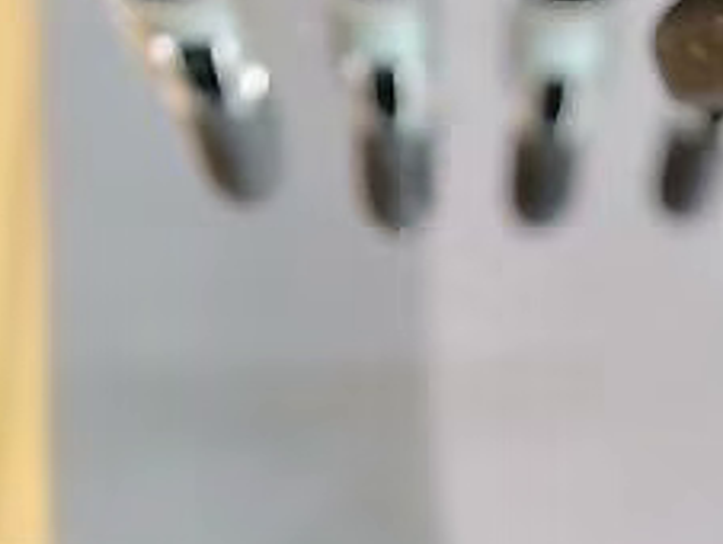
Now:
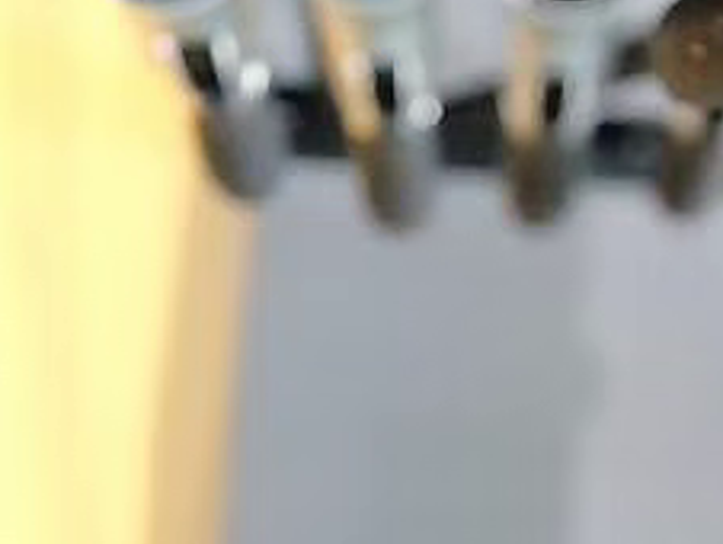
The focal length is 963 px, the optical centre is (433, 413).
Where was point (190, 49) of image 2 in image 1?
on the gripper
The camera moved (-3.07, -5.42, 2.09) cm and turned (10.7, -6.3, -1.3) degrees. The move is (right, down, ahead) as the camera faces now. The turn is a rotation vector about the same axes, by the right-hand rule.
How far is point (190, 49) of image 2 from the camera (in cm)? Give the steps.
Match in image 1: it moves with the camera, so can't triangulate
Depth ≈ 12.7 cm
